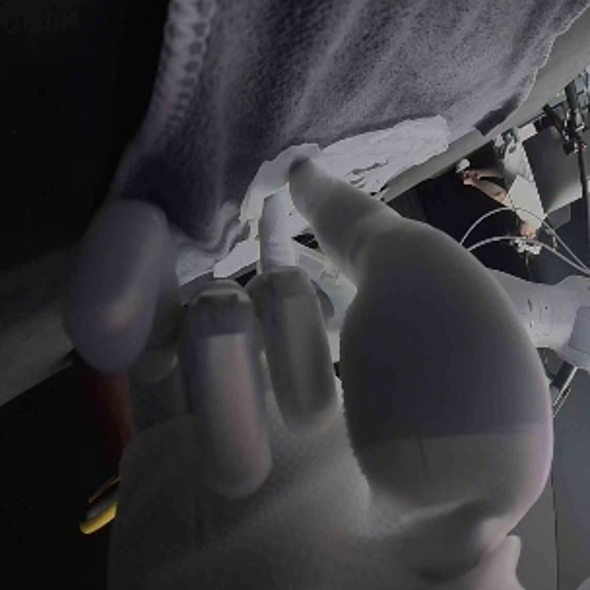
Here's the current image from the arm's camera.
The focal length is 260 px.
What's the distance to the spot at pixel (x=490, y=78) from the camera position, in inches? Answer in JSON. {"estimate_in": 4}
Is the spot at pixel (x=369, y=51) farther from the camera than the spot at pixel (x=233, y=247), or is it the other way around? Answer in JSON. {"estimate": "spot at pixel (x=233, y=247)"}
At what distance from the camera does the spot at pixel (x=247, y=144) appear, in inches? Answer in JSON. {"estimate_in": 3}
